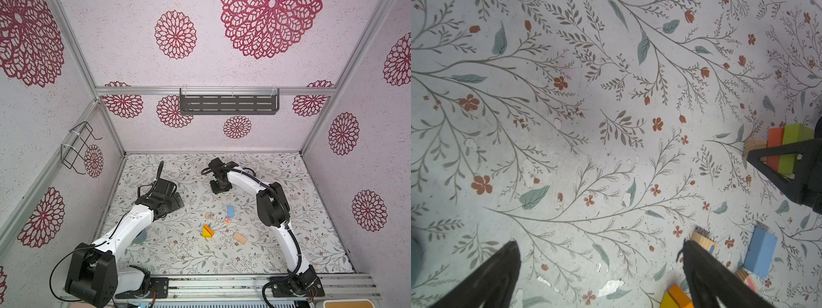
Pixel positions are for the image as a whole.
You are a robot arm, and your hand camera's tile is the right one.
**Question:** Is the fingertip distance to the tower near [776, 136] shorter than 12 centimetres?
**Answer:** no

